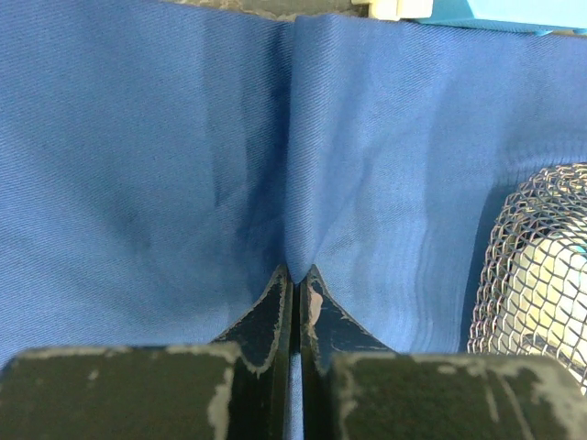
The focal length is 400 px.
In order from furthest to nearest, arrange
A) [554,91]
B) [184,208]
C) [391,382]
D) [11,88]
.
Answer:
[554,91] → [184,208] → [11,88] → [391,382]

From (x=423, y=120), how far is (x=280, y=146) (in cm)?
5.4

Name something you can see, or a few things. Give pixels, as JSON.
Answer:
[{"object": "small white-yellow-blue block toy", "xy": [493, 11]}, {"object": "mesh tray", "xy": [548, 247]}]

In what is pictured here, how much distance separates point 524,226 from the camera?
5.93 inches

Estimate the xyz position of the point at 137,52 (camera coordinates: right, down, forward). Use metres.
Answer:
(-0.043, -0.046, 0.109)

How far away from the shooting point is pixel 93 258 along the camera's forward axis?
0.415ft

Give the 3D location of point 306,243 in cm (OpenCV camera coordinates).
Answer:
(0.4, 0.8, 13.2)

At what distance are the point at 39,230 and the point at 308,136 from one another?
8.5 cm

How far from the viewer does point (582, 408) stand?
0.03 meters

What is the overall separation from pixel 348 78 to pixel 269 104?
0.03 m

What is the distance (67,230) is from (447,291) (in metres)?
0.15

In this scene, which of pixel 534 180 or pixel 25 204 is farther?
pixel 534 180

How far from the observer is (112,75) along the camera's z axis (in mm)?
110

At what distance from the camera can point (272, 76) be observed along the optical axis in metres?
0.12

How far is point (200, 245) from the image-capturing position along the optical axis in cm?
13.6

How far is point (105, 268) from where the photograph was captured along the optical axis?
0.423 ft

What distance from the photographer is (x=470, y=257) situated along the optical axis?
6.71 inches
